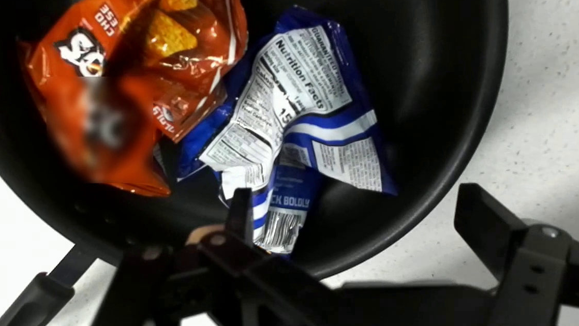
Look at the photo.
[request] What's the distance from my viewpoint to the orange bag at <172, 69>? (Unit: cm)
[reply] 20.2 centimeters
[request] How far is the orange bag at <172, 69> located from the blue bag at <332, 74>? (Unit: cm)
[reply] 8.7 centimeters
[request] What distance is the blue bag at <332, 74> from the camera at? (Unit: cm)
[reply] 20.3 centimeters
[request] Tell me how far it is between the spot at pixel <138, 204> and the spot at pixel <427, 77>. (Unit: cm)
[reply] 21.7 centimeters
[request] Guess how far the spot at pixel <303, 201> is from the lens. (Unit: cm)
[reply] 24.9 centimeters
[request] From the spot at pixel <425, 176>, how far is the spot at pixel <303, 201>? (Unit: cm)
[reply] 7.9 centimeters
[request] Less than 9 centimeters from the camera: is that where the spot at pixel <97, 72> is? Return a boolean.
[reply] false
